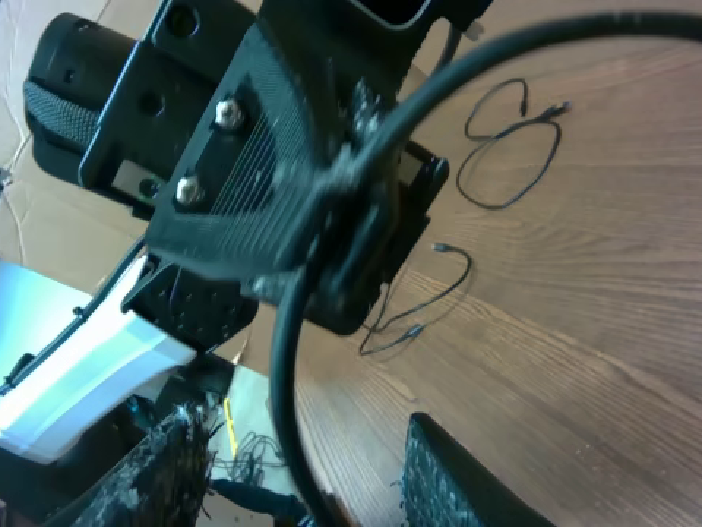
What is the depth value of the point at x=101, y=333?
Answer: 10.2 in
Say the depth of the point at x=465, y=239.
Answer: 29.7 in
i need the depth for the point at x=3, y=43
Answer: 30.0 in
Which is the closer of the two, the point at x=477, y=325 or the point at x=595, y=319?
Answer: the point at x=595, y=319
I'd like the distance from the camera to the point at x=183, y=466.
Answer: 2.9 in
